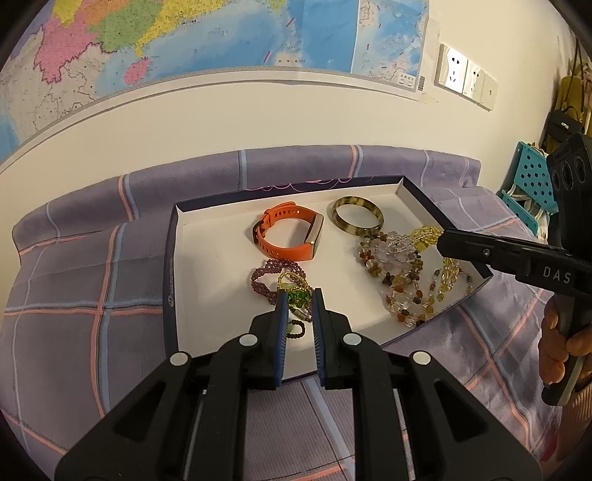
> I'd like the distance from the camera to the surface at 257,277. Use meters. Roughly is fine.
Somewhere near 0.19 meters.
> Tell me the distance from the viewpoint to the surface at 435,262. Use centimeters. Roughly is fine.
22 centimeters, roughly.
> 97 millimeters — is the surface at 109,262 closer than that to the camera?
no
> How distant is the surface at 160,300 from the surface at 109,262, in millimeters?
Just about 87 millimeters.
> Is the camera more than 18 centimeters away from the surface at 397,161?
yes
